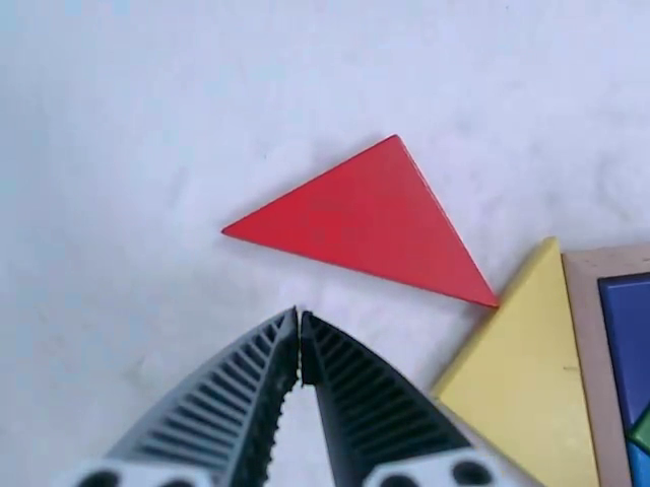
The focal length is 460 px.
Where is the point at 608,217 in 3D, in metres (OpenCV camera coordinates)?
(0.101, -0.010, 0.165)

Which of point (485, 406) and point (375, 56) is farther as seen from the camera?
point (375, 56)

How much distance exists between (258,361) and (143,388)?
0.069m

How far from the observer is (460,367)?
14.8 cm

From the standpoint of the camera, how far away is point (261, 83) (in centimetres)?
16.6

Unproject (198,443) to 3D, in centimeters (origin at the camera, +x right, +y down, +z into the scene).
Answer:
(-2.3, 3.6, 8.3)

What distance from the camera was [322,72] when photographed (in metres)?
0.167

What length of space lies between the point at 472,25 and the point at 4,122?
173 millimetres

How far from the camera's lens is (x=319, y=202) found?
0.153 meters

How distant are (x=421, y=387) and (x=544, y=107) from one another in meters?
0.109

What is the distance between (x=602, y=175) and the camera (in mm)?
166

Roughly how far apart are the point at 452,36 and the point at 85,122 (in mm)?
136

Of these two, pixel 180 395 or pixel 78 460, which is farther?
pixel 78 460

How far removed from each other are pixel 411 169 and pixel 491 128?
0.036 metres

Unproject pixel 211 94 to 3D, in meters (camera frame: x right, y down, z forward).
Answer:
(-0.041, -0.054, 0.165)

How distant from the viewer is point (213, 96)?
16.5 centimetres

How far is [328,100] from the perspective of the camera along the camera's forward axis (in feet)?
0.543

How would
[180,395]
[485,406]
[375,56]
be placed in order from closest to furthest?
[180,395], [485,406], [375,56]

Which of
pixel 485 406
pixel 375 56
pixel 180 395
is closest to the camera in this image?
pixel 180 395

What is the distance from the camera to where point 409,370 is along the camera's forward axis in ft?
0.513

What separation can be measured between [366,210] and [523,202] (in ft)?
0.189

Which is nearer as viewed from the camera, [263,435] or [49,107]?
[263,435]

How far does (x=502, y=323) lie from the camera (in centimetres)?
15.0
